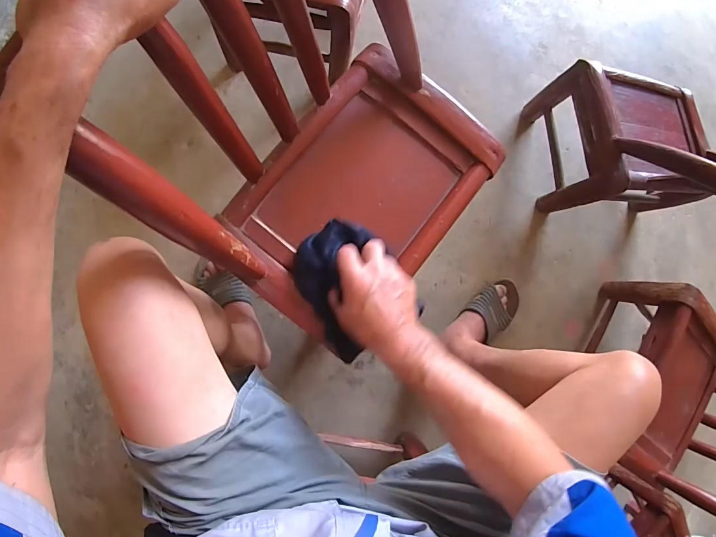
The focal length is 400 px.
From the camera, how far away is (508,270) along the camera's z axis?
851 millimetres

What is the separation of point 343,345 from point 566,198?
0.575 metres

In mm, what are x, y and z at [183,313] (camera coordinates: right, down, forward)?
(-175, 44, 374)

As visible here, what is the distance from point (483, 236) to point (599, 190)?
28.5 cm

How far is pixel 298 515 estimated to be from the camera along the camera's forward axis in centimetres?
29.4

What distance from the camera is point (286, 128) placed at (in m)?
0.453

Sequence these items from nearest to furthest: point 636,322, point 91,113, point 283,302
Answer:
point 283,302
point 91,113
point 636,322

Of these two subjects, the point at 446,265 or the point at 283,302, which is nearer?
the point at 283,302

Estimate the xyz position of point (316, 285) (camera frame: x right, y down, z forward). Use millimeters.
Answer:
(-49, 21, 472)

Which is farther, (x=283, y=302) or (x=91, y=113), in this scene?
(x=91, y=113)

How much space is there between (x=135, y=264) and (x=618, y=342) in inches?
42.11

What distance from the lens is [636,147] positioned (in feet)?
1.728

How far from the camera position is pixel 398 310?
429 mm

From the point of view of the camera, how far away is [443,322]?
83.4 cm

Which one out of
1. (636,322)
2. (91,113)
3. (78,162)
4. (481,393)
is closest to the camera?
(78,162)

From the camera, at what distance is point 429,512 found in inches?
15.38

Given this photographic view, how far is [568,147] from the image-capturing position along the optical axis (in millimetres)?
886

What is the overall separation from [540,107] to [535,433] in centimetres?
75.7

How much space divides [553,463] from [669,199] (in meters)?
0.858

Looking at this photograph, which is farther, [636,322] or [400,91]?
[636,322]

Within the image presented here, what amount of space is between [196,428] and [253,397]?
0.099 meters

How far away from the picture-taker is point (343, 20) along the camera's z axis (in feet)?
1.831

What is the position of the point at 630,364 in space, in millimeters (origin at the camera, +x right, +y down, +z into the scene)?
(327, 110, 388)
